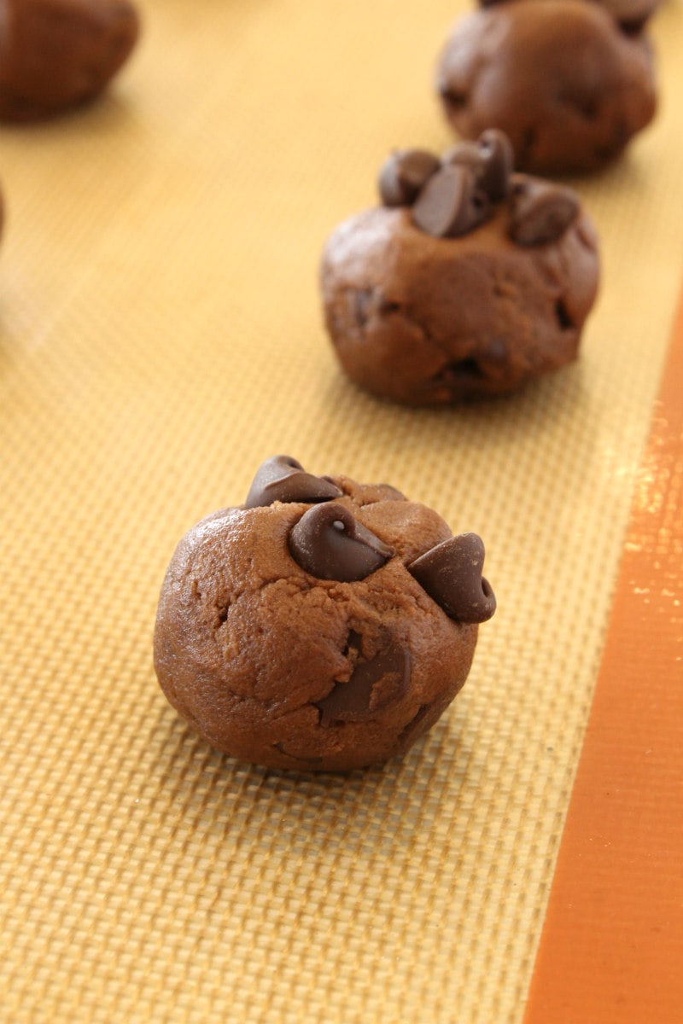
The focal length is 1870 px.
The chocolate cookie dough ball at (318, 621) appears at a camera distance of 20cm.
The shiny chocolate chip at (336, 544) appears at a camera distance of 20cm.
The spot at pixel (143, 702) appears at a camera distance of 22cm.
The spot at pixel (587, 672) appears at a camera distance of 23cm.
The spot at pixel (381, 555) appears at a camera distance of 21cm.
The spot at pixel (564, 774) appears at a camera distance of 22cm.
